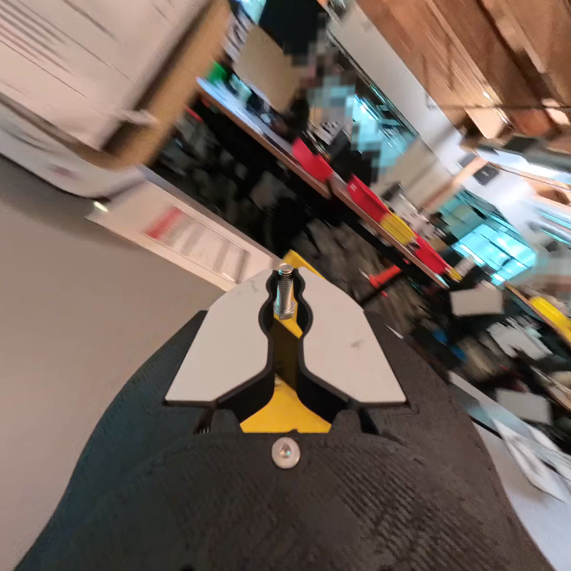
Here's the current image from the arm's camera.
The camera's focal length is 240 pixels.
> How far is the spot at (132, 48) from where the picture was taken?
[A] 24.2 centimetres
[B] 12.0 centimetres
A
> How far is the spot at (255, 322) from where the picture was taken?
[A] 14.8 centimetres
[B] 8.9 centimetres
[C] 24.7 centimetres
B
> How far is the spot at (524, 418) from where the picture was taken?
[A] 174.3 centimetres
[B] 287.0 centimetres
B
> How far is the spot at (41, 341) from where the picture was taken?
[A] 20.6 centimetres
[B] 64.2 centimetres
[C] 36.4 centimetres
A
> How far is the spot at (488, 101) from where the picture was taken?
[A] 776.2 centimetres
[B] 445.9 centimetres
B
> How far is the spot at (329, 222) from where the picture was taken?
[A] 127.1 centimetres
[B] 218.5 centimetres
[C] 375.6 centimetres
B
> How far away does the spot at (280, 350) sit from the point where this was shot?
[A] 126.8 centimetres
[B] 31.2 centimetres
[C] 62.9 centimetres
B
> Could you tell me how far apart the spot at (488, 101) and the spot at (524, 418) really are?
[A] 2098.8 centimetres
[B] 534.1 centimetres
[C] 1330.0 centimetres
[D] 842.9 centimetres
B
